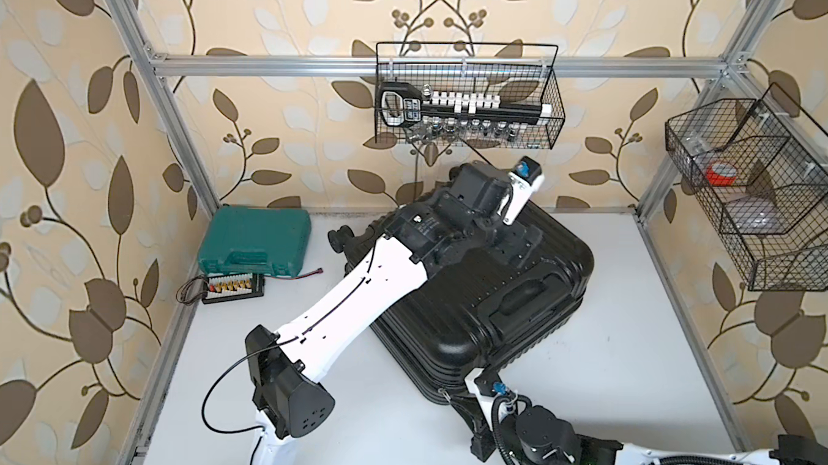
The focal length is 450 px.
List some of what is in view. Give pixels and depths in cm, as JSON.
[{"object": "green plastic tool case", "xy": [227, 245], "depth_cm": 107.8}, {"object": "small box of brass bits", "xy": [226, 286], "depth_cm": 105.7}]
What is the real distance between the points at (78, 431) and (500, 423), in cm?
70.9
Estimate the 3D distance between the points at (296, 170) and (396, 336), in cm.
56.2
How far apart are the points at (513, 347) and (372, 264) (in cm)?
41.0
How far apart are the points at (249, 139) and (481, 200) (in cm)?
75.4
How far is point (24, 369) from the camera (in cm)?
65.8
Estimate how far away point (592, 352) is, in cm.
96.2
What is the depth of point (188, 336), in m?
1.007
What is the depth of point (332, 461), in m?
0.914
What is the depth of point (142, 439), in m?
0.880
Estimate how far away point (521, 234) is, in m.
0.640
